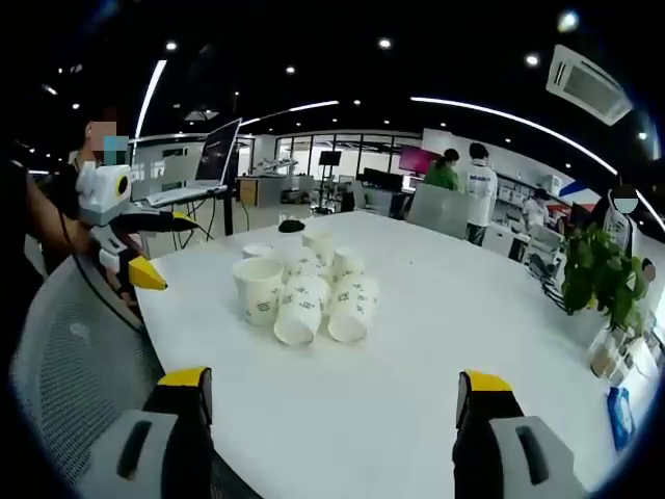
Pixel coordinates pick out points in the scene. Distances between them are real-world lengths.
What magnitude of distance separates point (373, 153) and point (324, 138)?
4.554ft

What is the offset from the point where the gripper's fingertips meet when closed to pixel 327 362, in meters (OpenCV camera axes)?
(-0.019, 0.063, 0.132)

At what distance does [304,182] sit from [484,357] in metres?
5.545

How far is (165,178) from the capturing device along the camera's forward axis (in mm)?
3981

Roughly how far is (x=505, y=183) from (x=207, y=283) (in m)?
5.515

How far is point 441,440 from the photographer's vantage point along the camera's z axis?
0.515ft

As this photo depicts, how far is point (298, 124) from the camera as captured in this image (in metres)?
5.114

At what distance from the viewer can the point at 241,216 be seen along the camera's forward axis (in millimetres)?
4018

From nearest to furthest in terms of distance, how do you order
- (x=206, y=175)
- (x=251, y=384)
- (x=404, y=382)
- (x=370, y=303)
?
(x=251, y=384) < (x=404, y=382) < (x=370, y=303) < (x=206, y=175)

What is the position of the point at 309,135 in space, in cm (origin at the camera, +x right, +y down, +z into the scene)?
(-69.7, -371.6, 525.9)

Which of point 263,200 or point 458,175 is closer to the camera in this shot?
point 458,175

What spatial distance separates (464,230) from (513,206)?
3.907 metres

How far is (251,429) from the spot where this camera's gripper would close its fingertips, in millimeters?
140

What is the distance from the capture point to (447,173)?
2.024 m

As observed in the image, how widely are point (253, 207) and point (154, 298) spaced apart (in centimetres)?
500.0

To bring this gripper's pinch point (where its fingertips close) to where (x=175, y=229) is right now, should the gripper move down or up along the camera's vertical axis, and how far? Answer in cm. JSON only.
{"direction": "up", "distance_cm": 11.7}

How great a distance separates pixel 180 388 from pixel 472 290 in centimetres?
59.7

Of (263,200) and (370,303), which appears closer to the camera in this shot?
(370,303)

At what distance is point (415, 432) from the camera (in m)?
0.170

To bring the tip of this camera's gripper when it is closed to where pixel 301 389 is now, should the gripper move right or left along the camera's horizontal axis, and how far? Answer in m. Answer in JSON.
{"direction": "left", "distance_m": 0.047}

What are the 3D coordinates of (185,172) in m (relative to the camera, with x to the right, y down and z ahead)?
(-3.907, -2.548, 4.356)

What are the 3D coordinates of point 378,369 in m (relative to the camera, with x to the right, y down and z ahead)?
(0.057, 0.129, 0.255)

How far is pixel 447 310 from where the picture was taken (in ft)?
1.298

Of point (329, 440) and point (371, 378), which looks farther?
point (371, 378)

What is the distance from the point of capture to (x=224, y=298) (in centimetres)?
35.2

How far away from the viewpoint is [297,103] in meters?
3.813

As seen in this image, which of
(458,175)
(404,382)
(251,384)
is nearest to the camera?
(251,384)
